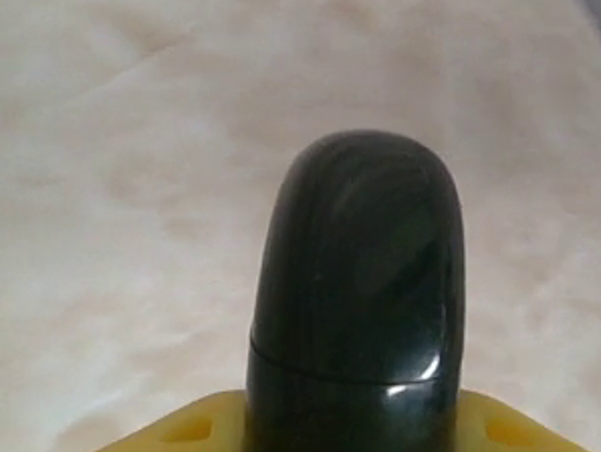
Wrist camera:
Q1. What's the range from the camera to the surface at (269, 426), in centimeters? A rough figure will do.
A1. approx. 7 cm

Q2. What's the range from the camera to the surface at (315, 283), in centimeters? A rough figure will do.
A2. approx. 7 cm

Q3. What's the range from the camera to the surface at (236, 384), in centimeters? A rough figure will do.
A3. approx. 31 cm

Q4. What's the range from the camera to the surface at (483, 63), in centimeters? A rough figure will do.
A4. approx. 55 cm

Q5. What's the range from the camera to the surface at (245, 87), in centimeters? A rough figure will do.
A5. approx. 39 cm

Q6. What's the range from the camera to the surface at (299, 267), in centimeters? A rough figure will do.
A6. approx. 7 cm

